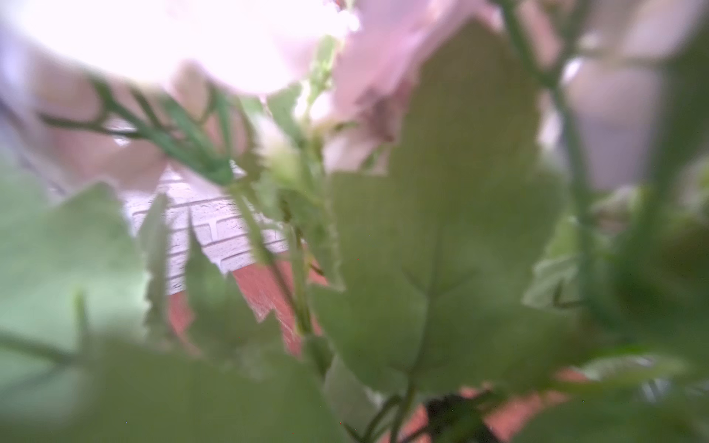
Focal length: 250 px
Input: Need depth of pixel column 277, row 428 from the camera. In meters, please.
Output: About 0.055 m
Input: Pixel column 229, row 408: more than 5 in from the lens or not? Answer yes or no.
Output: No
